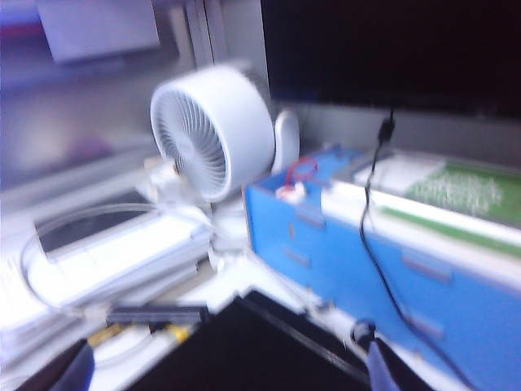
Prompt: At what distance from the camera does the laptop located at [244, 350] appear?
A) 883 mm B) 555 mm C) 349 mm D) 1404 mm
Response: C) 349 mm

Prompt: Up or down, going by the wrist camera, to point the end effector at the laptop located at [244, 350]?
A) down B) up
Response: A) down

